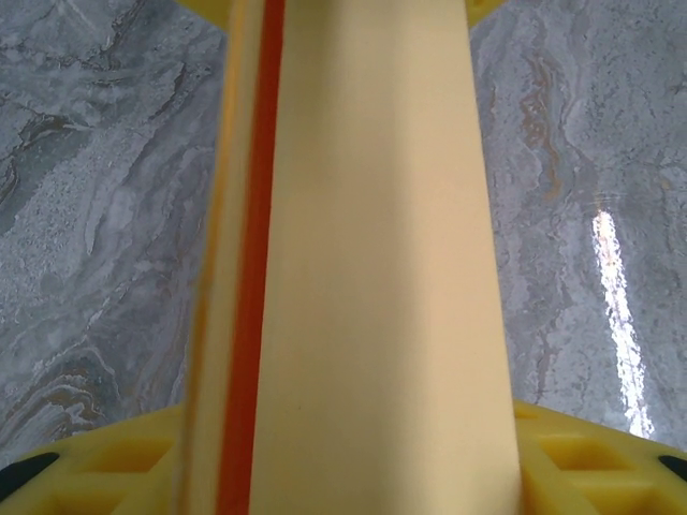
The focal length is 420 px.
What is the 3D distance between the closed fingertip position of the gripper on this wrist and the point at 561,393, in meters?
0.094

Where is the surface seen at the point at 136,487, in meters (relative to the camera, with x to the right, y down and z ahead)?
(-0.028, 0.031, 0.056)

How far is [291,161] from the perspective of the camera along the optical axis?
0.070 meters

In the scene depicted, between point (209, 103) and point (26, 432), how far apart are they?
0.588 ft

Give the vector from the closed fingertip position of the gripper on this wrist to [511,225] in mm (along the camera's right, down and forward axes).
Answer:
(66, -48, 80)

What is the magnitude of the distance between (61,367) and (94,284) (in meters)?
0.040

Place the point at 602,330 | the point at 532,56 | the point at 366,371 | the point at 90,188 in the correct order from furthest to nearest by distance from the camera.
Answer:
1. the point at 90,188
2. the point at 532,56
3. the point at 602,330
4. the point at 366,371

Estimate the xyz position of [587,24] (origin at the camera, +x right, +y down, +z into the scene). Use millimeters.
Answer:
(114, -112, 199)

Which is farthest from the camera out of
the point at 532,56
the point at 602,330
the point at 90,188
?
the point at 90,188

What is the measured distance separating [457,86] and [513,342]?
4.39 inches

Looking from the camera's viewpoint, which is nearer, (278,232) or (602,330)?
(278,232)

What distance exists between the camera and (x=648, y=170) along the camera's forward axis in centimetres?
17.0

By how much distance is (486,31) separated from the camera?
209 millimetres

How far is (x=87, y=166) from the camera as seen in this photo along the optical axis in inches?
9.00

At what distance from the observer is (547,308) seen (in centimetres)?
15.9

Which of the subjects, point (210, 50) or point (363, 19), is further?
point (210, 50)

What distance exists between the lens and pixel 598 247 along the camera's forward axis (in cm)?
16.4

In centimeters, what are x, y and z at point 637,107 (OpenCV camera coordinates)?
(12.5, -6.5, 18.0)

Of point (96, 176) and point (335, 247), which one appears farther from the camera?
point (96, 176)

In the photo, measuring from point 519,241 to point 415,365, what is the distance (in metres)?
0.126

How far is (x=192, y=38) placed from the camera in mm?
247

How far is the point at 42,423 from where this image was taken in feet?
0.599

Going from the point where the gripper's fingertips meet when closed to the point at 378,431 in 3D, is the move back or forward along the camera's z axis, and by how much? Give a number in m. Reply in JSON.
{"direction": "back", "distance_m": 0.035}

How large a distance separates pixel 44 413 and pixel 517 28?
0.285 meters

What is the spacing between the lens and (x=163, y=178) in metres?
0.216

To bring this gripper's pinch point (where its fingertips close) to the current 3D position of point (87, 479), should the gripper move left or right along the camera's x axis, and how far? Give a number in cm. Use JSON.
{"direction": "left", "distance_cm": 3.8}

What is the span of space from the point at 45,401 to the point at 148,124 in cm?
14.7
